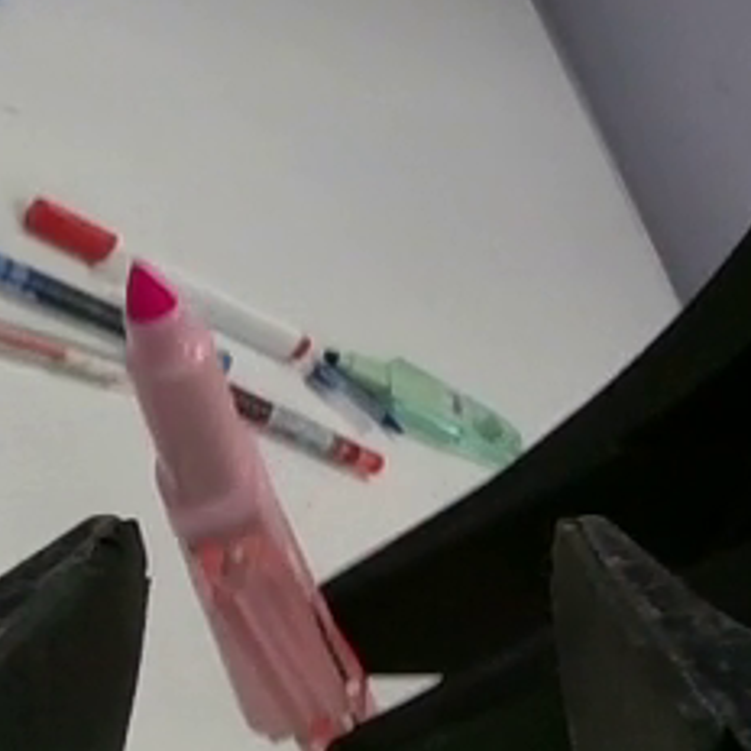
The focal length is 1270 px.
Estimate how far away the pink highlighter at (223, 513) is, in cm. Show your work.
Actual size ≈ 1.3 cm
Opposite edges: (179, 533), (273, 491)
Size in the image = √((273 - 179)² + (533 - 491)²) = 103 px
Depth = focal length × actual size / size in the image = 1270 × 1.3 / 103 = 16.0 cm
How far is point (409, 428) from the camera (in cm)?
53.3
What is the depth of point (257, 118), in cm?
55.2
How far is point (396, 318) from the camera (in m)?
0.56
